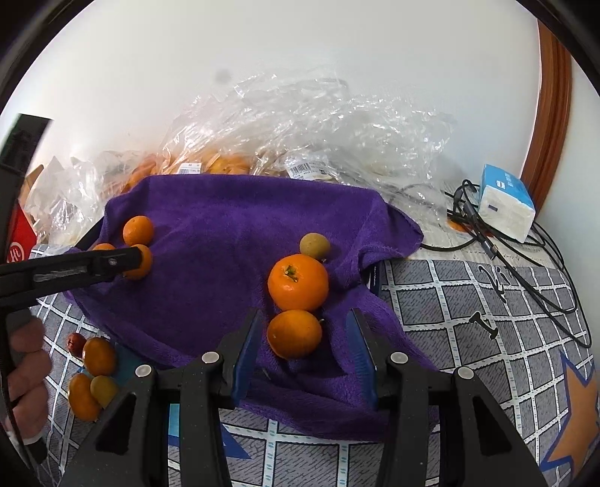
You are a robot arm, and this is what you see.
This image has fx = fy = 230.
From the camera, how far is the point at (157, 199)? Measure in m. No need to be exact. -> 0.27 meters
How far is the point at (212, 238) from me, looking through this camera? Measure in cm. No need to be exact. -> 22 centimeters
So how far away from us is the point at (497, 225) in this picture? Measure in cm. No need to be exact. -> 23 centimeters
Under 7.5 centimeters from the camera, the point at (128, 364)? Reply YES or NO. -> NO
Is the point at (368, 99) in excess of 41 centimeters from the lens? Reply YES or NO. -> NO
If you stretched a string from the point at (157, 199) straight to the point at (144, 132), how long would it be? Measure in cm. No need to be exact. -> 24 centimeters
